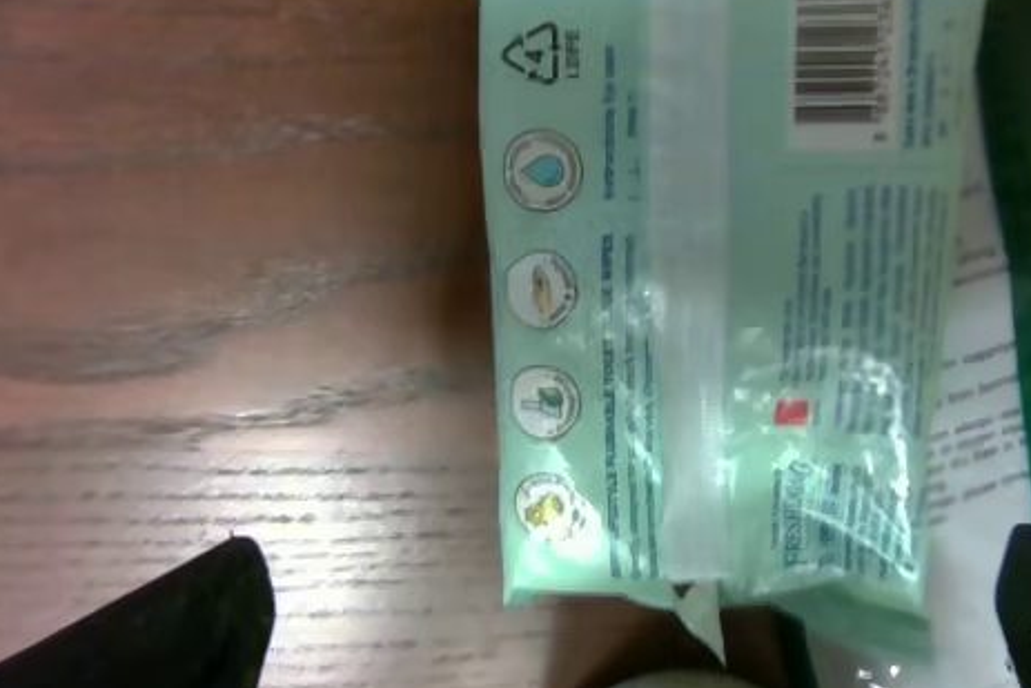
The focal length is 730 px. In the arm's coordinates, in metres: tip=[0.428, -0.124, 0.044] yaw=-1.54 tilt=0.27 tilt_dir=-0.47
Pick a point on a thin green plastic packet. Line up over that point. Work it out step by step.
Thin green plastic packet: pixel (724, 76)
Spot straight below the gripper: (600, 514)
Error right in the picture ≈ 0.017 m
Error up in the picture ≈ 0.069 m
Picture right, in the arm's axes = (cos(yaw), sin(yaw)) = (cos(-1.54), sin(-1.54)) = (0.031, -1.000)
Picture up, in the arm's axes = (-sin(yaw), cos(yaw)) = (1.000, 0.031)
Move = error right × picture right + error up × picture up = 0.017 × (0.031, -1.000) + 0.069 × (1.000, 0.031) = (0.070, -0.015) m
Goal = tip + move = (0.428, -0.124) + (0.070, -0.015) = (0.498, -0.139) m
Length of the move = √(0.070² + (-0.015)²) = 0.072 m
Lined up already (within 0.02 m)? 0.072 ≥ 0.02, so no
